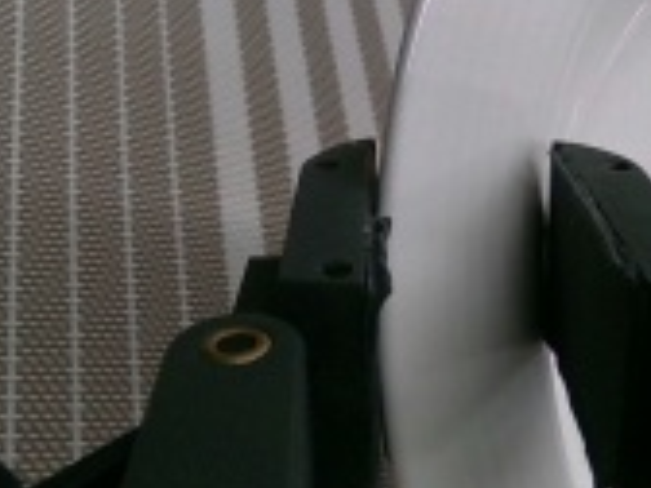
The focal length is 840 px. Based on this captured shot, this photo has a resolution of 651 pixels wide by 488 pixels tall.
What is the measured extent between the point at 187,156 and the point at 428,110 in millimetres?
136

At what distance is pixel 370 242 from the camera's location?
3.22 inches

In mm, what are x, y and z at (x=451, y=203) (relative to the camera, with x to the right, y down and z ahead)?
(14, -5, 91)

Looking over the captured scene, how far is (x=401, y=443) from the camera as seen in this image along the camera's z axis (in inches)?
3.30

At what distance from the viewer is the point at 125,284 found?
0.640ft

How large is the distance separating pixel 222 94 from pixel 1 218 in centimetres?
7.1

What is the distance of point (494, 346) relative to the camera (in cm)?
9.2

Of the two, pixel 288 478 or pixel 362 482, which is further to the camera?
pixel 362 482

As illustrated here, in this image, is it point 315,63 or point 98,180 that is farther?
point 315,63

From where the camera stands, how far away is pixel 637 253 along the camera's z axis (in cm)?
7.4

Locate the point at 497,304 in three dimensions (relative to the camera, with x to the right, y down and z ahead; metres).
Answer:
(0.019, 0.007, 0.093)

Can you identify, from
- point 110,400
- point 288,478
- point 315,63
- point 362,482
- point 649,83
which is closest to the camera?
point 288,478

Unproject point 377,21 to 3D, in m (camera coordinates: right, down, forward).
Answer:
(0.018, -0.077, 0.284)

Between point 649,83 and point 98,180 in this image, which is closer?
point 649,83

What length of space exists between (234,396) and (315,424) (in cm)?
1.6

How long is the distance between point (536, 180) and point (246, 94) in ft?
0.497

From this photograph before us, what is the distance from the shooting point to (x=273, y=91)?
0.798ft

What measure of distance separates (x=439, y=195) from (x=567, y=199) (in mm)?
14

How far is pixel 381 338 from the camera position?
0.278 feet

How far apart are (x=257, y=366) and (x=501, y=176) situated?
0.133 feet

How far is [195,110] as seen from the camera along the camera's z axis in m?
0.226

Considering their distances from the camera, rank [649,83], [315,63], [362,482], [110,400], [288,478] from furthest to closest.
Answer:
1. [315,63]
2. [110,400]
3. [649,83]
4. [362,482]
5. [288,478]

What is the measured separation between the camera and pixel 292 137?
24.0 cm
